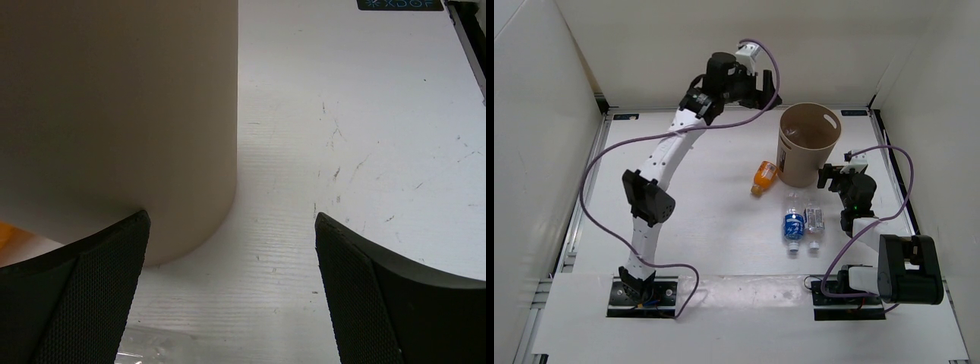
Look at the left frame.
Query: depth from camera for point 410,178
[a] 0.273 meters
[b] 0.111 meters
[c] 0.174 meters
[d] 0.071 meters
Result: [a]
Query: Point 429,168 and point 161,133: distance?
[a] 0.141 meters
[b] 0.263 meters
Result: [b]
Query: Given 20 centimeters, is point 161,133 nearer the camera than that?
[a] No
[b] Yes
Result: [b]
